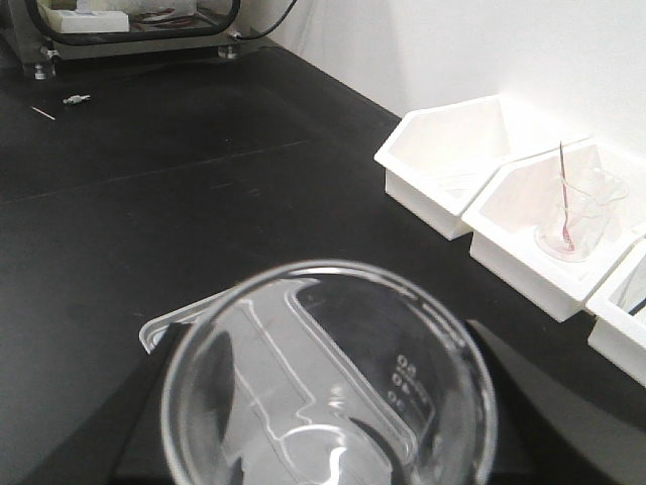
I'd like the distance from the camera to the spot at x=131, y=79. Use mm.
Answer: I'd say 960 mm.
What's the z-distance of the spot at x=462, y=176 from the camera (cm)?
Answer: About 76.2 cm.
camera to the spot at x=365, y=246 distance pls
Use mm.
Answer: Estimated at 647 mm.
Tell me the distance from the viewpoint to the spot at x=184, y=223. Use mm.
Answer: 641 mm or so.
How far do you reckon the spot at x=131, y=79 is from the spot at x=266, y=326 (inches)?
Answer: Straight line: 37.9 in.
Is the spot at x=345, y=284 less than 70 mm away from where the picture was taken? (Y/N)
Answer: N
